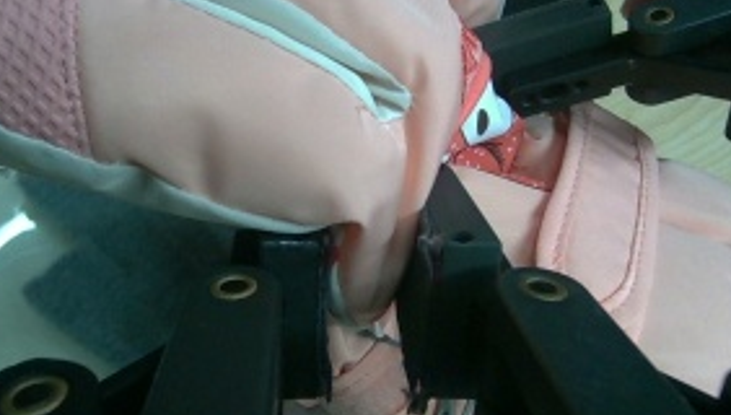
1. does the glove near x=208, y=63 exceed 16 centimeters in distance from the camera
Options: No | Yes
No
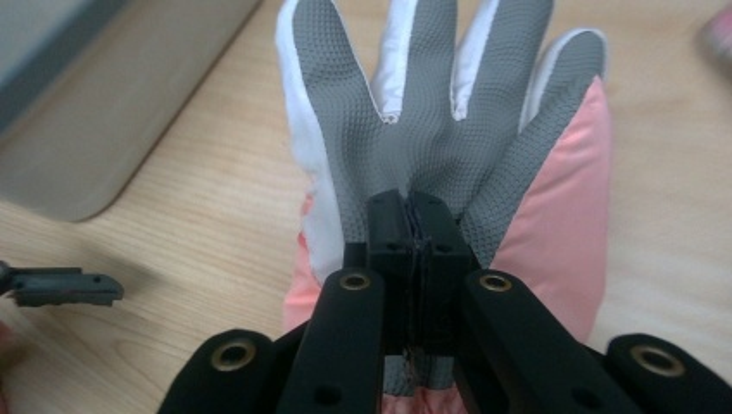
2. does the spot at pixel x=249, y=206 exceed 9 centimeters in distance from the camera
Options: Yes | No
Yes
